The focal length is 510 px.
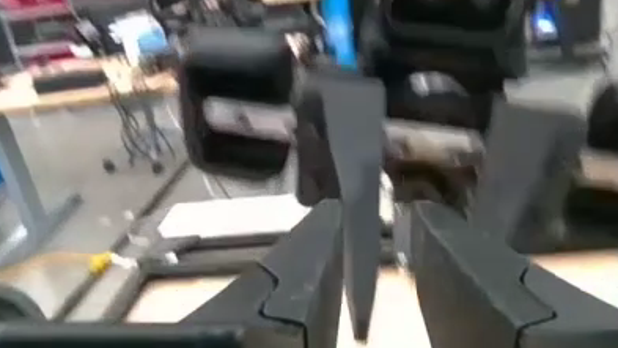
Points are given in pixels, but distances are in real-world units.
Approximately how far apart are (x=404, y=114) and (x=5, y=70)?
275.0 cm

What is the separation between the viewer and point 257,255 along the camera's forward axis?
63.1 cm

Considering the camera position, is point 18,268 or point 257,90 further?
point 18,268

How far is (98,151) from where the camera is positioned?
3.620 m

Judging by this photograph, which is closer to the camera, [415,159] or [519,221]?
[519,221]

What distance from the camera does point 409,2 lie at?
0.172m

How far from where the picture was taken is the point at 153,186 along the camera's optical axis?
117.89 inches

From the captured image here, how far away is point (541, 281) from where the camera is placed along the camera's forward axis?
0.068m

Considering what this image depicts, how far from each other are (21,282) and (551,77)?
3449mm

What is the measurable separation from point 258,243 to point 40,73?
5.911ft

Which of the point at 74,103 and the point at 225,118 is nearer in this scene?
the point at 225,118

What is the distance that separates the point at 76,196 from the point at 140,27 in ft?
4.119

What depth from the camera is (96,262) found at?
2357 millimetres

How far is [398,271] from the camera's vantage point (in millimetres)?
581

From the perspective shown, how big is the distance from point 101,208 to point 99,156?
2.627 ft

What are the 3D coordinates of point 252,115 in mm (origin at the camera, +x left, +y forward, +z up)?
(21, 193, 22)

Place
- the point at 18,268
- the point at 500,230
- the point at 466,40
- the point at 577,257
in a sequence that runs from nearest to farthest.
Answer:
the point at 500,230
the point at 466,40
the point at 577,257
the point at 18,268

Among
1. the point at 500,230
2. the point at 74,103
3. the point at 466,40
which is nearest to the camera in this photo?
the point at 500,230

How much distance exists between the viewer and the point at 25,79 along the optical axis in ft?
7.314

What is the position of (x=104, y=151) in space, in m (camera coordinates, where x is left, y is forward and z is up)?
(1.419, 3.604, 0.159)

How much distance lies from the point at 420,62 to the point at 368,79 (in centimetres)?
2.0

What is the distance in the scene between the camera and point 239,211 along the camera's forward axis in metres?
0.751

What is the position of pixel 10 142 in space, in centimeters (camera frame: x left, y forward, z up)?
(146.7, 255.4, 15.9)
